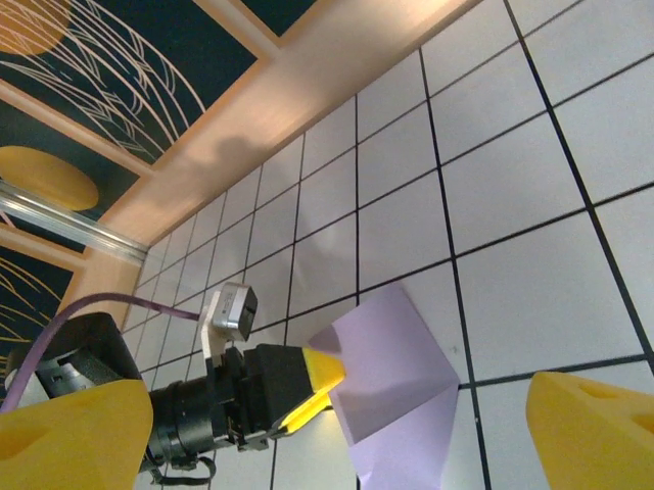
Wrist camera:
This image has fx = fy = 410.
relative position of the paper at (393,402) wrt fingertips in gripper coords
Right: 49 mm, down: 169 mm, forward: 154 mm.

